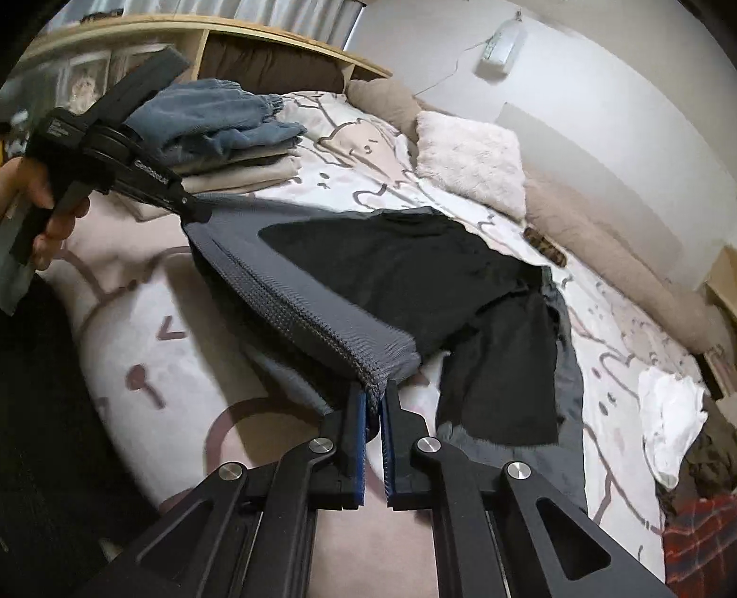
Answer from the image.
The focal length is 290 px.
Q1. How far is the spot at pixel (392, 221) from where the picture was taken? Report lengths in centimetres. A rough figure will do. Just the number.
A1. 40

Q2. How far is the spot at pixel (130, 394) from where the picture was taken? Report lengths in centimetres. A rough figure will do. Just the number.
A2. 14

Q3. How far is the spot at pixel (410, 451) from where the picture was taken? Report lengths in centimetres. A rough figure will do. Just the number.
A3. 7

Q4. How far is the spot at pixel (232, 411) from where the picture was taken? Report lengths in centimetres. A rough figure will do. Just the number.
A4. 16

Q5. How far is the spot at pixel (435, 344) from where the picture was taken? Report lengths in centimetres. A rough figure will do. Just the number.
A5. 24

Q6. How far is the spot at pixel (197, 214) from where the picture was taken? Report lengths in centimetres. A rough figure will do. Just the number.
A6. 19

